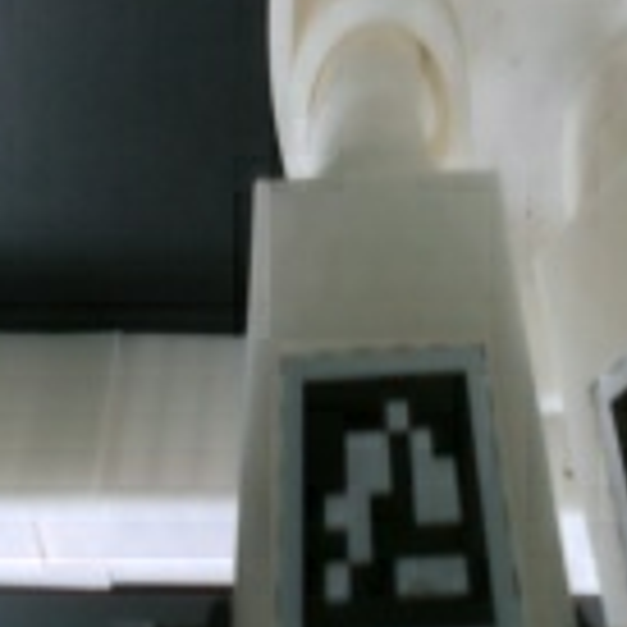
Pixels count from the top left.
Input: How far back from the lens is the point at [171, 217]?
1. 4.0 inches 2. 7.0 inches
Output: 2
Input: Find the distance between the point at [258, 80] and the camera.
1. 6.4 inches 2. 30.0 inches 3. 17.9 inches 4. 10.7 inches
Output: 1
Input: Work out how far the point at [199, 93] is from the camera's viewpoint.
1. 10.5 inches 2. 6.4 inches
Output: 2
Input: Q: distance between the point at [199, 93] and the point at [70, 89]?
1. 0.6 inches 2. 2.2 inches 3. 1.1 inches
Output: 3
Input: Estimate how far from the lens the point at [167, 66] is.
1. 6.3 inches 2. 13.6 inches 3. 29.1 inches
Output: 1
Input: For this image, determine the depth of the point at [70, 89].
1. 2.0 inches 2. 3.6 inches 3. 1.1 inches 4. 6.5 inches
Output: 4
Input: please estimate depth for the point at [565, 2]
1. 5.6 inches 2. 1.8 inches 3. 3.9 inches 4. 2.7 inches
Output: 1
